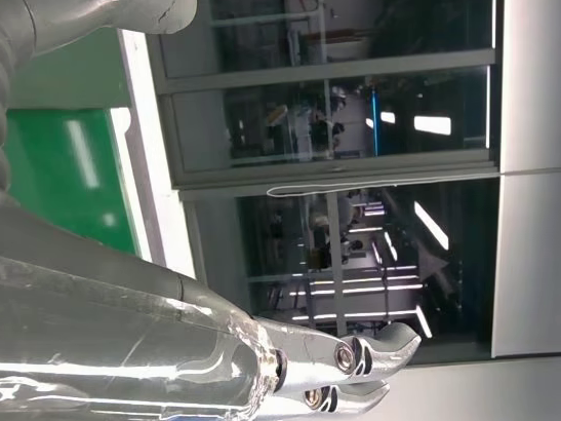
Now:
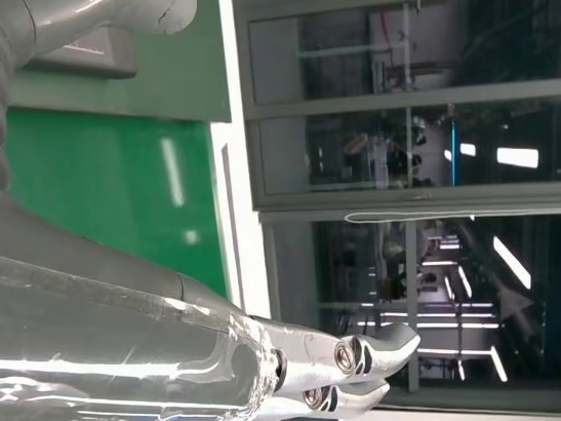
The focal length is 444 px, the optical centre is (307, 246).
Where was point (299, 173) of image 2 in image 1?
[220, 147]
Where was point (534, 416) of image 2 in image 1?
[453, 366]
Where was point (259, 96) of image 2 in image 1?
[173, 67]
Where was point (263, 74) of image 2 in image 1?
[175, 44]
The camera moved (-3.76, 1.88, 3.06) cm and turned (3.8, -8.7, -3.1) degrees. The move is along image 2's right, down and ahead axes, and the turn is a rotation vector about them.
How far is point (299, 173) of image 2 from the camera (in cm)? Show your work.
Match in image 1: (220, 147)
Lens distortion: small
With the camera's turn undone = (220, 147) rotated by (-3.8, 8.7, 3.1) degrees = (294, 176)
Parallax in x = 294 − 299 = -5 px, too small to triangulate
Estimated depth ≈ 301.8 cm
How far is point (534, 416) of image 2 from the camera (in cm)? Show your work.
Match in image 1: (453, 366)
Lens distortion: small
With the camera's turn undone = (453, 366) rotated by (-3.8, 8.7, 3.1) degrees = (528, 418)
Parallax in x = 528 − 534 = -6 px, too small to triangulate
Estimated depth ≈ 291.3 cm
